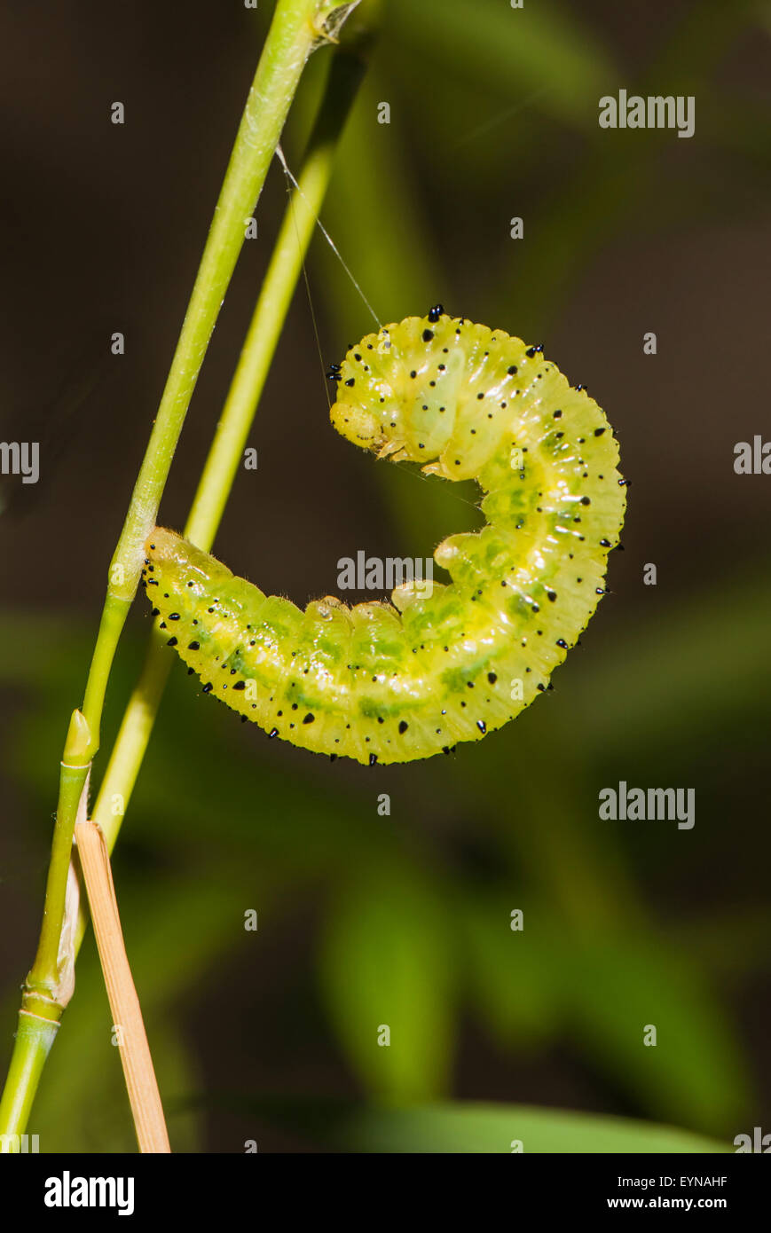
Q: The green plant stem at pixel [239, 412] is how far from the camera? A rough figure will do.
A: 0.04 m
